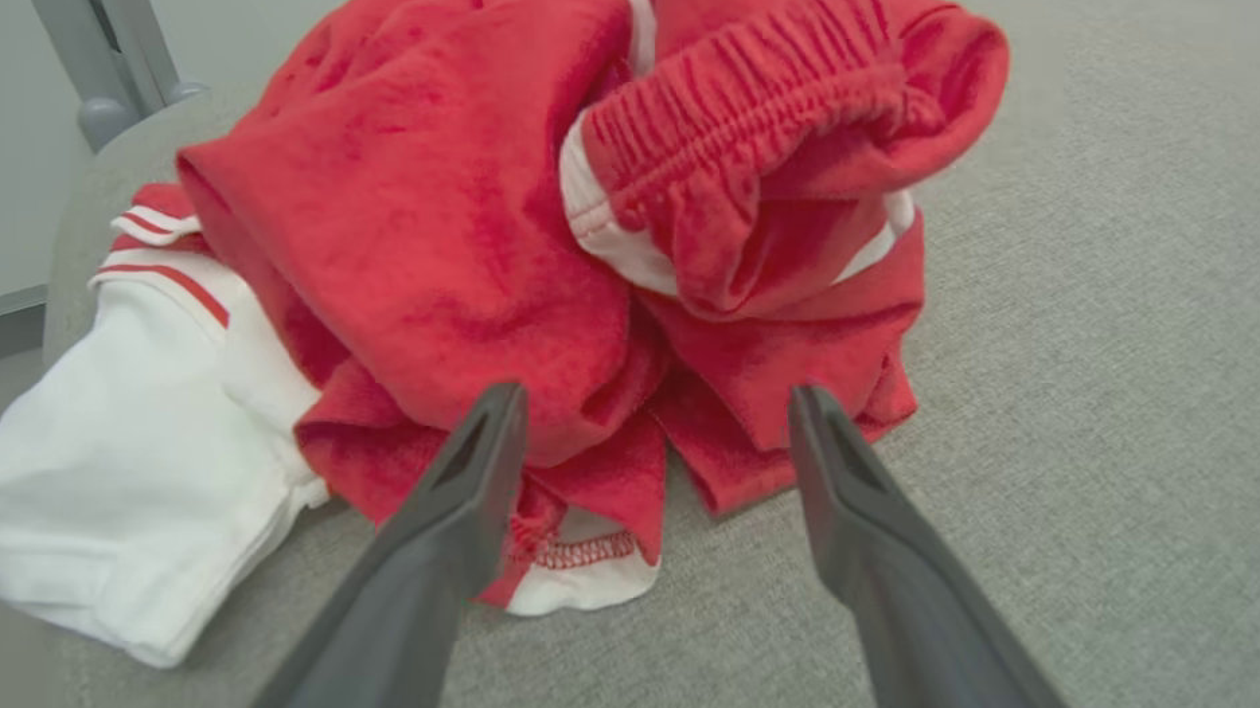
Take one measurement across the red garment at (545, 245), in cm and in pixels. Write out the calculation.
Real span ≈ 15.4 cm
Edges: (311, 381), (955, 8)
Span in pixels = √((955 - 311)² + (381 - 8)²) = 744 px
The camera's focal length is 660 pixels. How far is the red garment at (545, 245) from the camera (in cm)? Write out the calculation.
Distance = focal length × real span / span in pixels = 660 × 15.4 / 744 = 13.7 cm
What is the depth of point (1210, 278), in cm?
24.2
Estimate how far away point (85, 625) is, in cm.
16.2
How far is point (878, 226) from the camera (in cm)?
12.8
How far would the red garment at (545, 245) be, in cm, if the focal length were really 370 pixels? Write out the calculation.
Distance = focal length × real span / span in pixels = 370 × 15.4 / 744 = 7.7 cm
